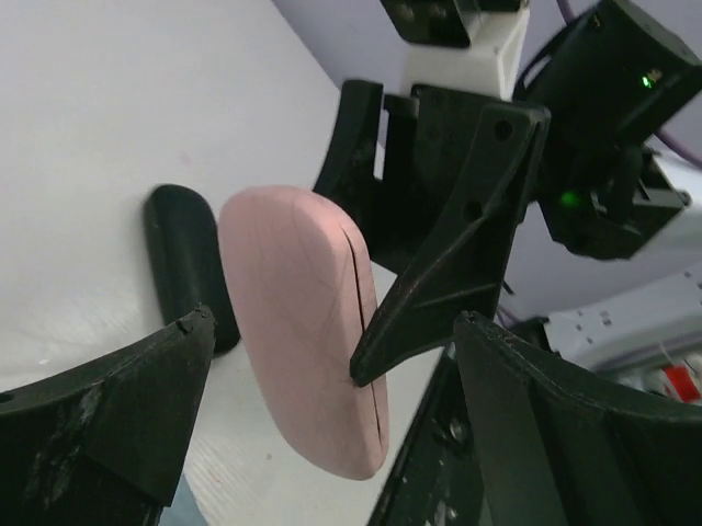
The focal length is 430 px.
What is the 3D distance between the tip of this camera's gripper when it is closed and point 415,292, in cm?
3.9

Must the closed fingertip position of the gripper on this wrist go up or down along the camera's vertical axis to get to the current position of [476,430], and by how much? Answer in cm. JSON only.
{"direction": "down", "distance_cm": 2.9}

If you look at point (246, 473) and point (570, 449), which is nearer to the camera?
point (570, 449)

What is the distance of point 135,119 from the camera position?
42.6cm

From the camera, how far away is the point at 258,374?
0.201 m

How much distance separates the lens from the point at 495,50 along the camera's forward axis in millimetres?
182

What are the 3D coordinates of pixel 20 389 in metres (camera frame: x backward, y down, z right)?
(-0.083, 0.024, -0.065)

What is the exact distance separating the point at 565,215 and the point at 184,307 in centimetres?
28.2

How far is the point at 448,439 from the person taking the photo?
0.525 metres

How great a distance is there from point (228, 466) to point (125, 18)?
49.1cm

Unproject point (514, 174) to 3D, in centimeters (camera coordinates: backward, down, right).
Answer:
(-17.4, -3.8, 6.5)

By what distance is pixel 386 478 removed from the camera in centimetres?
43.8

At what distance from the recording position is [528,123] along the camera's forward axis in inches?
6.24

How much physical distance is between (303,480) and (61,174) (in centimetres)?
32.9

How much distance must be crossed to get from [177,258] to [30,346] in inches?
4.53

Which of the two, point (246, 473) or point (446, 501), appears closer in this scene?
point (246, 473)

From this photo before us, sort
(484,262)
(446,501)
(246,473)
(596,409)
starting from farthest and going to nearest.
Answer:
(446,501)
(246,473)
(484,262)
(596,409)

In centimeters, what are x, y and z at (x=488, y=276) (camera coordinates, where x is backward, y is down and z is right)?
(-19.7, 0.4, 6.2)

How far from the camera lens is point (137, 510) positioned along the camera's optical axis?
9.6cm

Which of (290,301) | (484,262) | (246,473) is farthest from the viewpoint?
(246,473)

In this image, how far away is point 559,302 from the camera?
82.2cm

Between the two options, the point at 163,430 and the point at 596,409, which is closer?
the point at 596,409

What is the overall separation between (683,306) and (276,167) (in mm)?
478

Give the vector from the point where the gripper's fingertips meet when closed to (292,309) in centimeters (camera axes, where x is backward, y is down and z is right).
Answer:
(-1.4, -0.3, -1.7)

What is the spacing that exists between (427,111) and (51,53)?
39.4 centimetres

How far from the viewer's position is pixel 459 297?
0.191 m

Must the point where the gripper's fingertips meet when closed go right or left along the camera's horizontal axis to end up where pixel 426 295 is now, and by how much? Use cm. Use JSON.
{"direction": "right", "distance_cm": 3.6}
